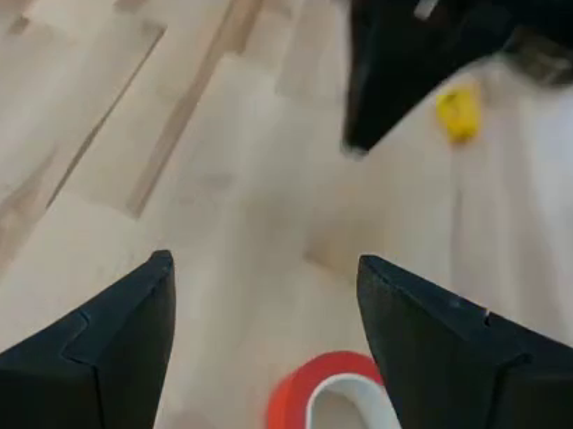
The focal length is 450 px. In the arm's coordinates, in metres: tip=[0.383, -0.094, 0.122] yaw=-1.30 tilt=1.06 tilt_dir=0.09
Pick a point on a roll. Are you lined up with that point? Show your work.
Roll: pixel (336, 403)
Going straight down, the gripper lands at: (172, 396)
Error right in the image ~ 0.076 m
Error up in the image ~ 0.003 m
Image right, in the arm's axes = (cos(yaw), sin(yaw)) = (cos(-1.30), sin(-1.30)) = (0.267, -0.964)
Image up, in the arm's axes = (-sin(yaw), cos(yaw)) = (0.964, 0.267)
Move = error right * image right + error up * image up = 0.076 * (0.267, -0.964) + 0.003 * (0.964, 0.267) = (0.023, -0.072) m
Goal = tip + move = (0.383, -0.094) + (0.023, -0.072) = (0.406, -0.166) m
Length of the move = sqrt(0.023**2 + (-0.072)**2) = 0.076 m
Lined up (within 0.02 m)? 0.076 >= 0.02, so no
